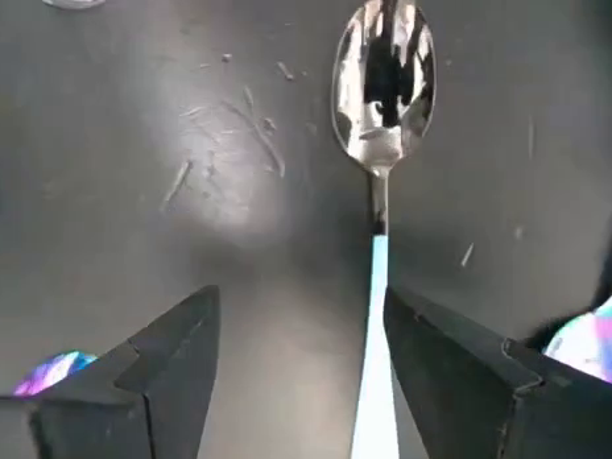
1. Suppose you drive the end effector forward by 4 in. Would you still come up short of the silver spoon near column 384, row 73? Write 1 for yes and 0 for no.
0
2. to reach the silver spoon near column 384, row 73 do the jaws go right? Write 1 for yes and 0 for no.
1
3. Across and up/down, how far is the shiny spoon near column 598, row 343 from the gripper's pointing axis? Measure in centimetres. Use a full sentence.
To center the shiny spoon near column 598, row 343 on the tool axis, the gripper moves 10.5 cm right and 3.3 cm down.
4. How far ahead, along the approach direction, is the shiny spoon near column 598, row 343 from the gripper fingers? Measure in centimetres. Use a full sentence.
To be level with the shiny spoon near column 598, row 343, the gripper must still advance 3.1 cm.
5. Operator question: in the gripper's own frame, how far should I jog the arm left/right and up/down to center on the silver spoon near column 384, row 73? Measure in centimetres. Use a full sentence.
Aligning the claw with the silver spoon near column 384, row 73 in gripper coordinates takes 2.8 cm right and 5.6 cm up.
